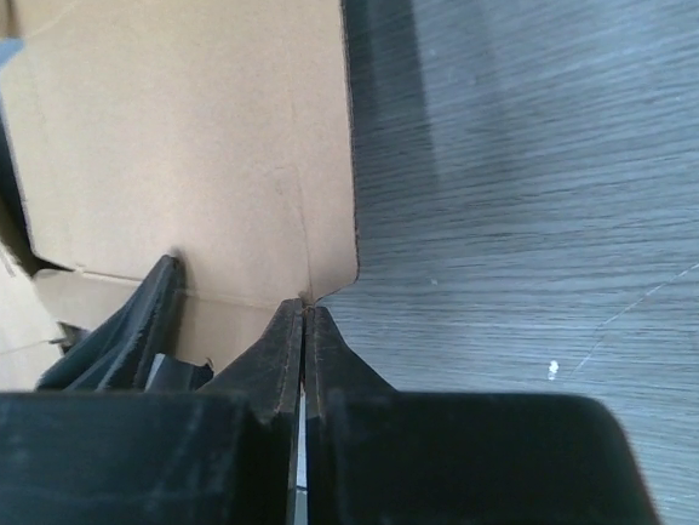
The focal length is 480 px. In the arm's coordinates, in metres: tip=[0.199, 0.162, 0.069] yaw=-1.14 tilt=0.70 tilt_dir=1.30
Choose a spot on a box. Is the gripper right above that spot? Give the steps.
Box: pixel (175, 96)
Where the gripper would land: (332, 291)
Error right in the image: about -0.086 m
Error up in the image: about 0.056 m
Image right, in the arm's axes = (cos(yaw), sin(yaw)) = (cos(-1.14), sin(-1.14)) = (0.418, -0.909)
Image up, in the arm's axes = (-sin(yaw), cos(yaw)) = (0.909, 0.418)
Move = error right * image right + error up * image up = -0.086 * (0.418, -0.909) + 0.056 * (0.909, 0.418) = (0.015, 0.102) m
New position = tip + move = (0.199, 0.162) + (0.015, 0.102) = (0.214, 0.264) m
Distance to move = sqrt(0.015^2 + 0.102^2) = 0.103 m
Lined up (within 0.02 m)? 0.103 >= 0.02, so no
